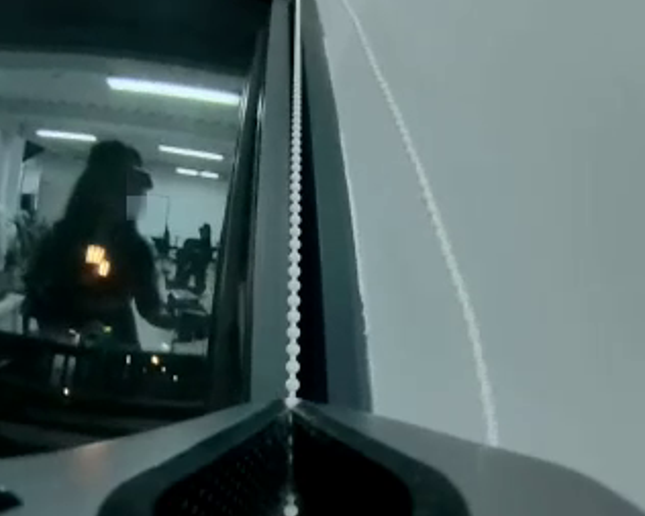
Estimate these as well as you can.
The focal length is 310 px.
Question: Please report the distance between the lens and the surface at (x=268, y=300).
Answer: around 205 mm

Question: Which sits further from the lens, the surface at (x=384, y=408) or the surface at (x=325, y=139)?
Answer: the surface at (x=325, y=139)

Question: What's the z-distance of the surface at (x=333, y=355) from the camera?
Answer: around 179 mm

